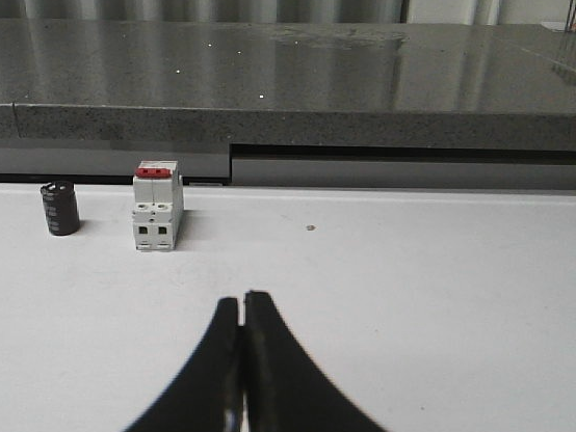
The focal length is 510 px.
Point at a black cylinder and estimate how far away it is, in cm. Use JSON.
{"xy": [59, 200], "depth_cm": 47.7}
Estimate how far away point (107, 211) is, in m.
0.54
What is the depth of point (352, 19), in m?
1.06
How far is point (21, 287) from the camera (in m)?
0.42
